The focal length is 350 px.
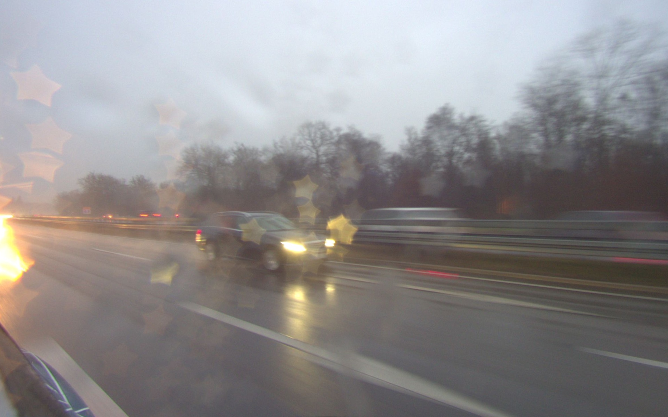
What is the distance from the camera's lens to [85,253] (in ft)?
45.1

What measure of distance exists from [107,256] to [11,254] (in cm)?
482

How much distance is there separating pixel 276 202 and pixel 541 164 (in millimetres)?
39566

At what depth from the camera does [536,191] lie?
98.6 feet

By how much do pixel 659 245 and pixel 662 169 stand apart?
23935 mm

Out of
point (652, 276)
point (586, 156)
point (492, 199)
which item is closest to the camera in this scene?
point (652, 276)

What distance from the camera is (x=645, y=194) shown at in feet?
78.2

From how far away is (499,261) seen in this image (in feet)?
28.6

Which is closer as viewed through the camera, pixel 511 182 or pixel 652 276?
pixel 652 276

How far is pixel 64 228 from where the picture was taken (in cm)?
3767

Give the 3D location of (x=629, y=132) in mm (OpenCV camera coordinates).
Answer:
(39430, -9544, 45508)

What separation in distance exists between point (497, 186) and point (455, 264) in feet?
84.2

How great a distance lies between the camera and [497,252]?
9.04m

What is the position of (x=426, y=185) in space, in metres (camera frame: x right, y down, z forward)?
(10.40, -2.32, 36.86)

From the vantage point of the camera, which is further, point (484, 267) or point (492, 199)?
point (492, 199)

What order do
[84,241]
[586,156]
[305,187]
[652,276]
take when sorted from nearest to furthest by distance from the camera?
[652,276]
[84,241]
[586,156]
[305,187]

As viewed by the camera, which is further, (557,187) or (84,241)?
(557,187)

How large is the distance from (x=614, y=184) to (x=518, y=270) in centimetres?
2309

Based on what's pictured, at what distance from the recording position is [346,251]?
11196mm

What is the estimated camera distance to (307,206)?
50713 millimetres

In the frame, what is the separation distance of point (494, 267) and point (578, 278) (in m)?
1.71

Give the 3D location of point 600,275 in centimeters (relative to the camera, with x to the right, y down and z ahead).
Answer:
(543, 133, 694)

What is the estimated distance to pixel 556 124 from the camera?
40.3 metres
